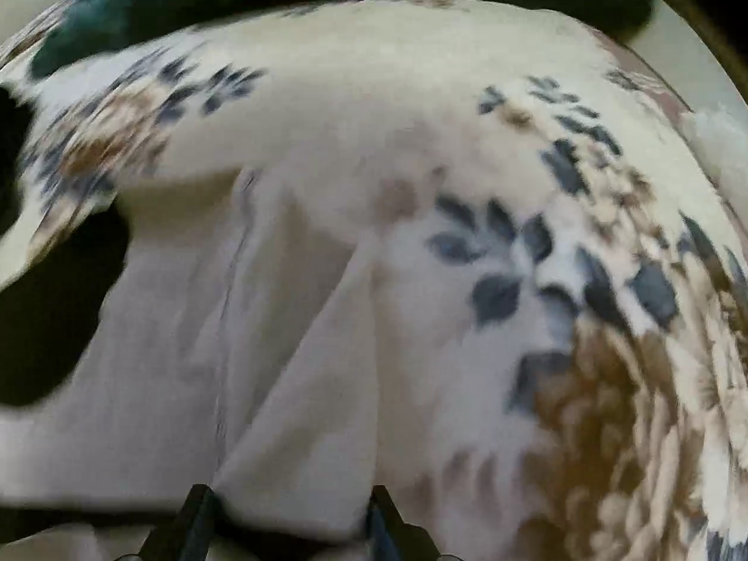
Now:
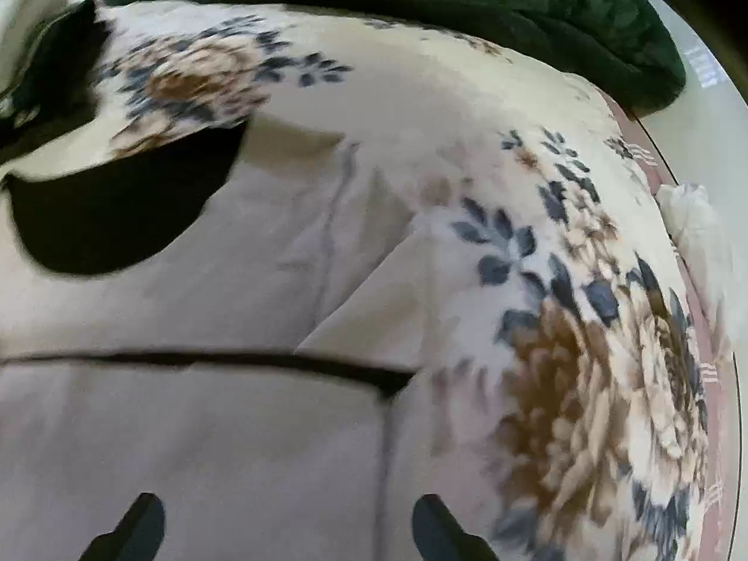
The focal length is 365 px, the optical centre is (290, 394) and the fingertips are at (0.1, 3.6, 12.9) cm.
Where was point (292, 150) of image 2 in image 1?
[183, 210]
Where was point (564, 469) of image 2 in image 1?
out of view
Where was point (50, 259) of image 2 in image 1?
out of view
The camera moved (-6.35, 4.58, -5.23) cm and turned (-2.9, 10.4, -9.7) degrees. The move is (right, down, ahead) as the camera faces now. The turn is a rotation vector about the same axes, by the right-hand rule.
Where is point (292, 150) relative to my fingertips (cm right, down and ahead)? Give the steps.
In image 1: (183, 210)
Lens distortion: large, but it mostly cancels out here
Corrected for the turn = (183, 210) rotated by (2.9, -10.4, 9.7) degrees = (141, 150)
Disparity in x = 141 - 292 = -151 px
Pixels from centre = 141 - 290 = -149 px
Depth = (focal length × move right - pixels from centre × move ahead) / disparity = (365 × (-6.35) - (-149) × (-5.23)) / (-151) = (-2317.75 - 779.27) / (-151) = -3097.02 / (-151) = 20.5 cm
Right of the camera ≈ 0.1 cm
Down from the camera ≈ -16.4 cm
Offset = (right, down, depth) - fingertips = (0.1, -16.4, 20.5) - (0.1, 3.6, 12.9) = (0.0, -20.0, 7.6) cm
Between the fingers? no
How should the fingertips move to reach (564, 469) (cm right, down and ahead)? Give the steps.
In image 1: out of view, so can't triangulate
Depth by eye ≈ 18.6 cm
Right of the camera ≈ 18.0 cm
Down from the camera ≈ 4.9 cm
Offset = (right, down, depth) - fingertips = (18.0, 4.9, 18.6) - (0.1, 3.6, 12.9) = (17.9, 1.3, 5.7) cm
Between the fingers? no
